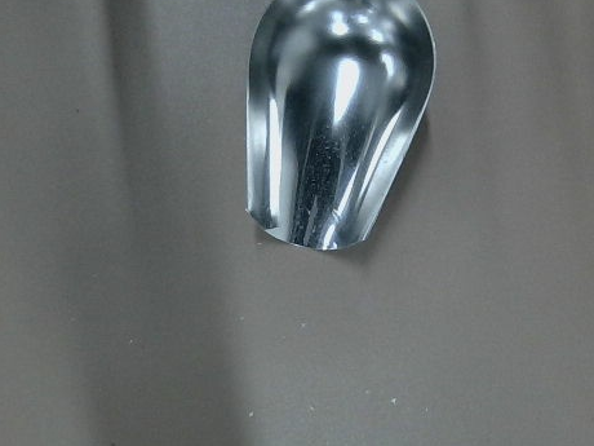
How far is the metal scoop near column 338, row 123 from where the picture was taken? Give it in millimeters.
332mm.
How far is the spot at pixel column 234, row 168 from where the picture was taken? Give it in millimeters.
354mm.
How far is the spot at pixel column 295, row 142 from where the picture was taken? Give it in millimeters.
333mm.
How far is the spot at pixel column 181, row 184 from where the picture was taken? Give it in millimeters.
354mm.
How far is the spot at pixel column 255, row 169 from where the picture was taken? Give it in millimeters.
334mm.
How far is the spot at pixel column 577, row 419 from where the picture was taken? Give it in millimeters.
344mm.
